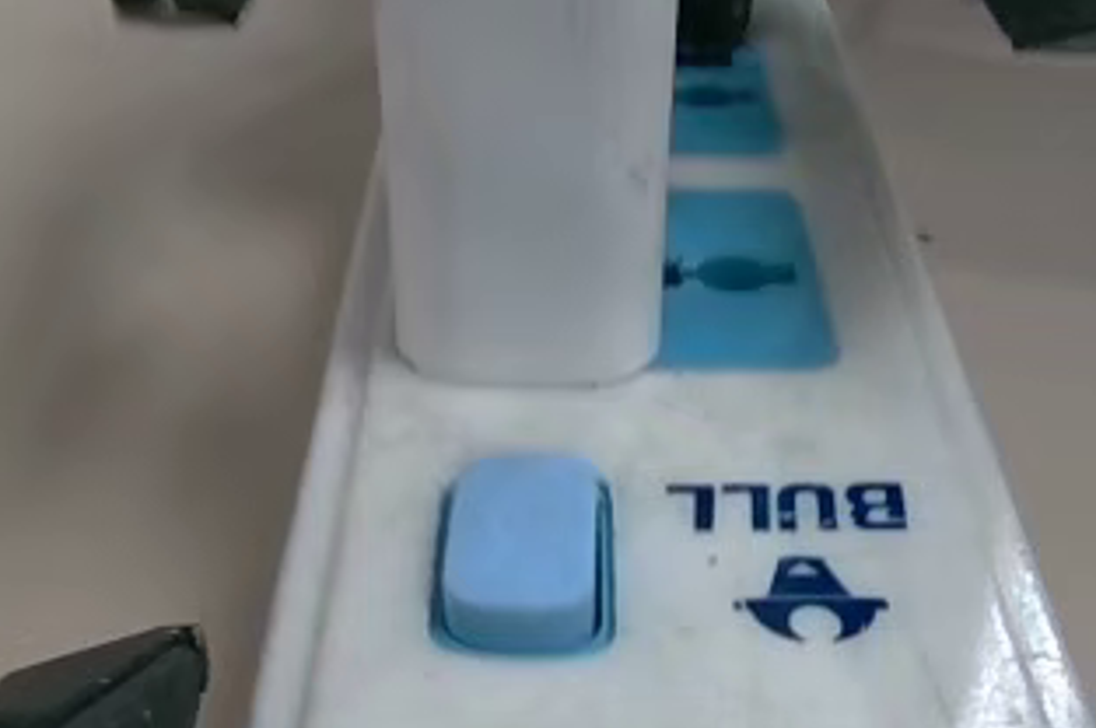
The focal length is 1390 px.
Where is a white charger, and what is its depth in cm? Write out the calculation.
Location: (519, 43)
Edge pixels: (379, 59), (674, 59)
Span in pixels = 674 - 379 = 295 px
True span ~ 2.3 cm
Depth = focal length * true span / span in pixels = 1390 * 2.3 / 295 = 10.8 cm
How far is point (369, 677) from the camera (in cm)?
10.0
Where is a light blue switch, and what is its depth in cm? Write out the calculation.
Location: (519, 554)
Edge pixels: (435, 556), (614, 556)
Span in pixels = 614 - 435 = 179 px
True span ~ 1.4 cm
Depth = focal length * true span / span in pixels = 1390 * 1.4 / 179 = 10.9 cm
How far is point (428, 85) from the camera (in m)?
0.106
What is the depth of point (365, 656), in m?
0.101
